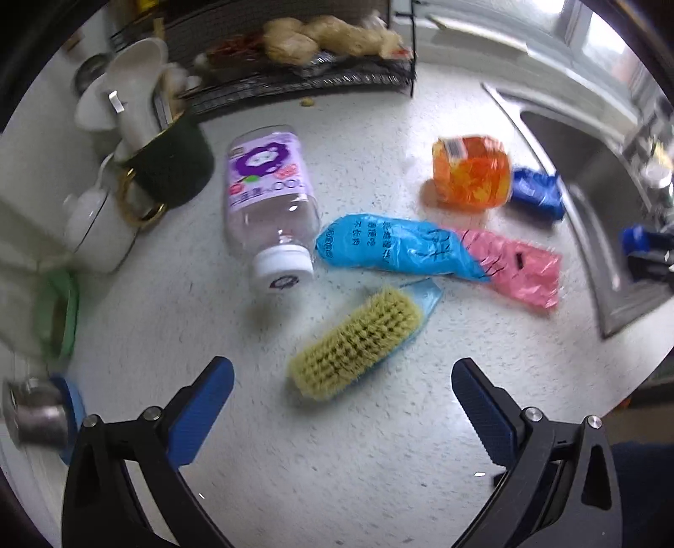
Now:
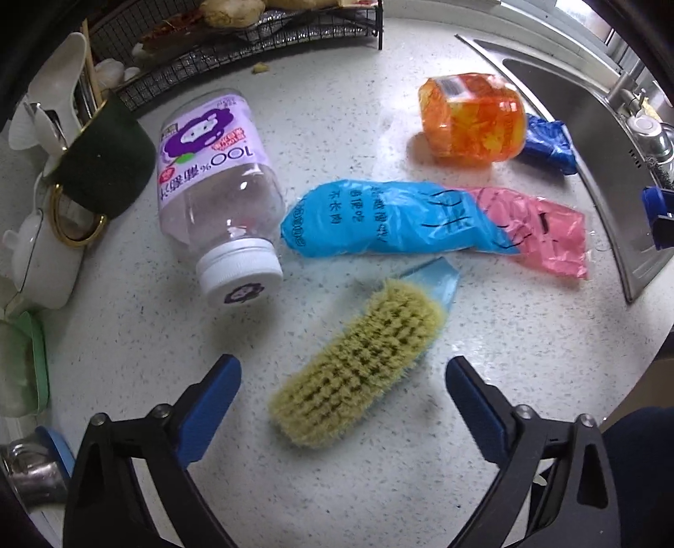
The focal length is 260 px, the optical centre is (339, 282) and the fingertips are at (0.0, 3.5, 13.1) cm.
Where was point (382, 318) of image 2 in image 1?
[378, 312]
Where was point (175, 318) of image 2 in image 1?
[220, 296]
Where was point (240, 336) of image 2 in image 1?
[273, 316]
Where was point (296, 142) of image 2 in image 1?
[333, 176]
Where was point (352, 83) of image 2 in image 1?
[383, 129]
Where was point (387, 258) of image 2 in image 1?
[388, 274]
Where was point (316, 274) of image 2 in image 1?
[336, 278]
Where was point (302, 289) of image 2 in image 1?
[324, 288]
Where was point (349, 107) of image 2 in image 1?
[377, 151]
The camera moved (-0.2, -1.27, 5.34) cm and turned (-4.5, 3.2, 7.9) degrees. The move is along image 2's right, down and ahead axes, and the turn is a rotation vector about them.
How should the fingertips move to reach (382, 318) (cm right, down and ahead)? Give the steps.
Match in image 1: (378, 312)
Lens distortion: small
With the camera's turn undone = (378, 312) rotated by (4.5, -3.2, -7.9) degrees = (365, 287)
Shift in y = 287 - 318 = -31 px
Pixels from centre = 287 - 282 = 5 px
Depth = (focal length * move down - pixels from centre * move ahead) / shift = (260 * (-1.27) - 5 * 5.34) / (-31) = (-330.2 - 26.7) / (-31) = -356.9 / (-31) = 11.5 cm
Right of the camera = (x - centre x) * depth / focal length = (382 - 339) * 11.5 / 260 = 1.9 cm
Down from the camera = (y - centre y) * depth / focal length = (318 - 282) * 11.5 / 260 = 1.6 cm
Offset = (right, down, depth) - fingertips = (1.9, 1.6, 11.5) - (0.0, 3.5, 13.1) = (1.9, -1.9, -1.6) cm
Between the fingers? no
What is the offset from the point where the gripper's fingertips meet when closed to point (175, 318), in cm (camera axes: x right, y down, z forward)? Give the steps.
Match in image 1: (220, 296)
Lens distortion: too large to triangulate
Depth by eye: about 14.5 cm
Right of the camera: about -10.9 cm
Down from the camera: about 2.4 cm
Offset = (right, down, depth) - fingertips = (-10.9, 2.4, 14.5) - (0.0, 3.5, 13.1) = (-10.9, -1.1, 1.4) cm
Between the fingers? no
